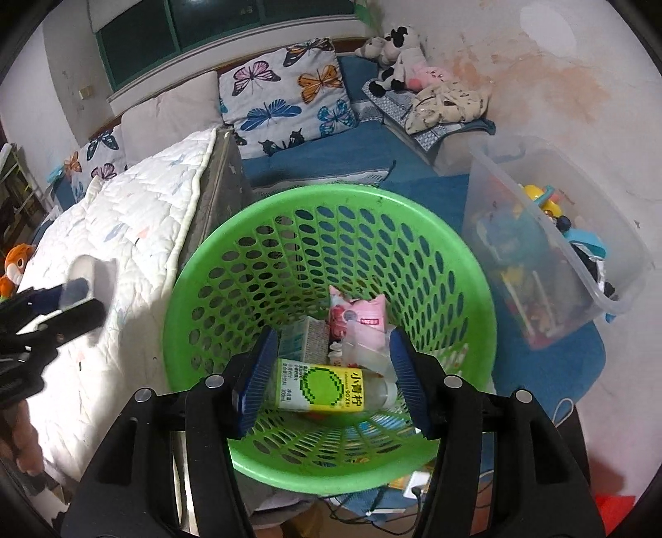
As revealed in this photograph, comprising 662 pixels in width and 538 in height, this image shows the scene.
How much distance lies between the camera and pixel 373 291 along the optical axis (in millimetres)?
354

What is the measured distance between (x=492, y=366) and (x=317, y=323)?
0.784 ft

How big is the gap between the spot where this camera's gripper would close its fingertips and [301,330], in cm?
21.1

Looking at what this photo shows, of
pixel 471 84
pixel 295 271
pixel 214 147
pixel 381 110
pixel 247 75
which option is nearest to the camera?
pixel 295 271

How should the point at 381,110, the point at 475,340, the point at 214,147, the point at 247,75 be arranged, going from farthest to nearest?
the point at 381,110 → the point at 247,75 → the point at 214,147 → the point at 475,340

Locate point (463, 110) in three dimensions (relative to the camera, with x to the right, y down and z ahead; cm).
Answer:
(40.4, -48.2, 60.4)

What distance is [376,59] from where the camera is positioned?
919 mm

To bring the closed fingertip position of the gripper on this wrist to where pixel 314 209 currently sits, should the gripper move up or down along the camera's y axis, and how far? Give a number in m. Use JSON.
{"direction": "up", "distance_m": 0.099}

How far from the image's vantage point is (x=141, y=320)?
18.9cm

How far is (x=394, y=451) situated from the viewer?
13.2 cm

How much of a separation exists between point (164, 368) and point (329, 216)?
22.4 centimetres

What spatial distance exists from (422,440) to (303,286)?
0.869 ft

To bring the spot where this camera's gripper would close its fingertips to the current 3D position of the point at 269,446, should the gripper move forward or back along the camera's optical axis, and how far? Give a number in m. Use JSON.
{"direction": "forward", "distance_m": 0.026}

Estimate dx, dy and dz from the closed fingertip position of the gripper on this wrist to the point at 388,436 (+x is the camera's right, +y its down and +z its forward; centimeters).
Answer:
(4.5, 10.4, 4.4)

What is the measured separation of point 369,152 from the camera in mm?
897

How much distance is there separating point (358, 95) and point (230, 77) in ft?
2.023

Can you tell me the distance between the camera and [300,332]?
32.8 cm

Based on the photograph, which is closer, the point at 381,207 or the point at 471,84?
the point at 381,207

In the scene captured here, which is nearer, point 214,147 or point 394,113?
point 214,147

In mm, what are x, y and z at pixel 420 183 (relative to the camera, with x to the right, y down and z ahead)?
(272, -258, 734)

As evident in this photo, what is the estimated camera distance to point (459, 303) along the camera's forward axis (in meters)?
0.202

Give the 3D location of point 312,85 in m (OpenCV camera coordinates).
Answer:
(-0.087, -0.783, 0.902)

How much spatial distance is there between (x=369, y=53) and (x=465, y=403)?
1350 millimetres

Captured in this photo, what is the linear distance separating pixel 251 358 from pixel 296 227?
0.683 feet

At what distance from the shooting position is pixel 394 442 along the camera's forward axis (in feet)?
0.497

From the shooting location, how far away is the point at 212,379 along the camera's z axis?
0.074 meters

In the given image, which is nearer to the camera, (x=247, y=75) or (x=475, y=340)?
(x=475, y=340)
